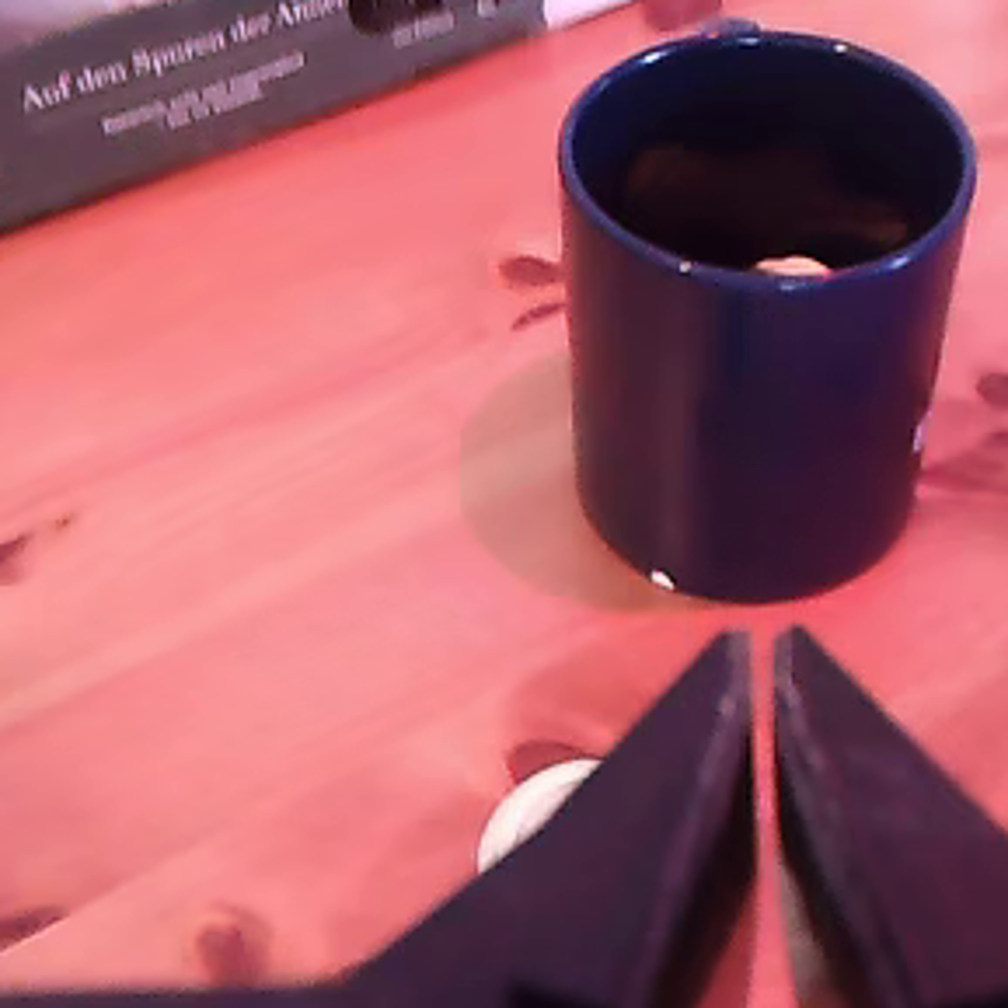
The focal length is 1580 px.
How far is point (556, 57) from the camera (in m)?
0.495
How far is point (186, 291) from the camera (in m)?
0.415
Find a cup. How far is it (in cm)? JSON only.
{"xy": [762, 388], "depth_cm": 30.4}
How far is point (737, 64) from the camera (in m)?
0.343
